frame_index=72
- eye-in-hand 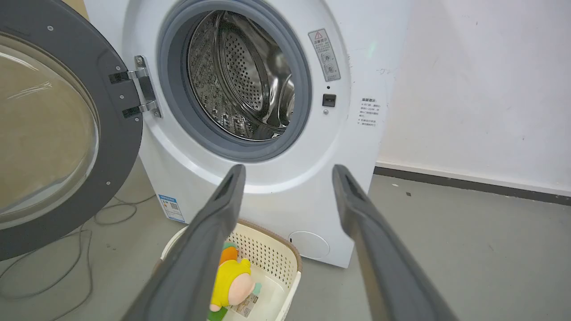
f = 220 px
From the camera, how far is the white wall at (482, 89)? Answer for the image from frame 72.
69.8 cm

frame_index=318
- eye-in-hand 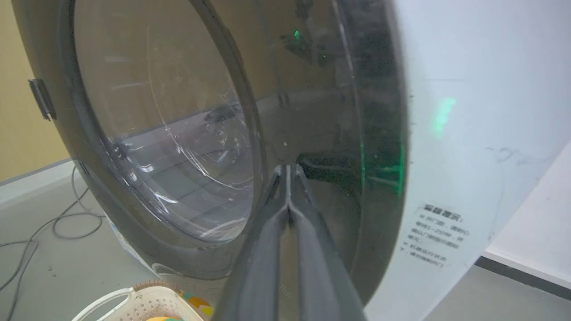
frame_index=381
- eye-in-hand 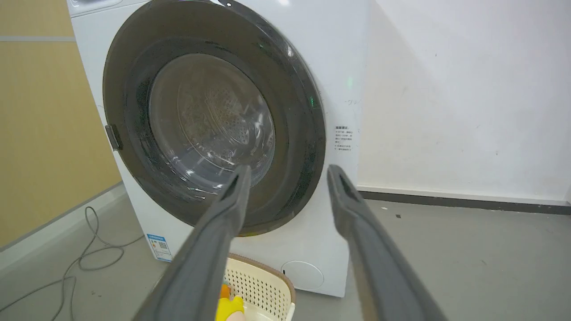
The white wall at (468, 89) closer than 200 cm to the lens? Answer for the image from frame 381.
yes

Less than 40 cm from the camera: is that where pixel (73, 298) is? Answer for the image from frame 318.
no

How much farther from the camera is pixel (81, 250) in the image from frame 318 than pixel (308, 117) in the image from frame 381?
24.1 cm

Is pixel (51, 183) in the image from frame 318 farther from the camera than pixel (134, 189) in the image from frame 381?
yes

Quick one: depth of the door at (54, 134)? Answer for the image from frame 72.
38.2 cm

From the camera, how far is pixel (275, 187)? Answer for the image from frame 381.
44.5 cm

